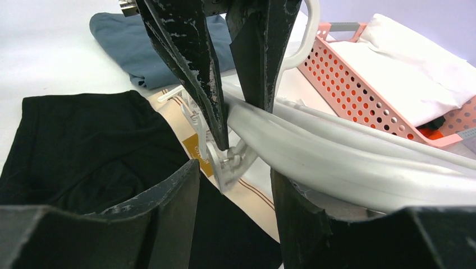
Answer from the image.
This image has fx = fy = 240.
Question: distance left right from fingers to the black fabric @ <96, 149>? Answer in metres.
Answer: 0.161 m left, roughly.

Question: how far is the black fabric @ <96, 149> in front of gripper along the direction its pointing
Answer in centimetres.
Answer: About 8.2 cm.

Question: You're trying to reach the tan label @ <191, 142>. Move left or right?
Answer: For the tan label @ <191, 142>, it's left.

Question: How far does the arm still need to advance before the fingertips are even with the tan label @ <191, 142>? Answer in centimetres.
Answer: Roughly 10.6 cm ahead of the tips.

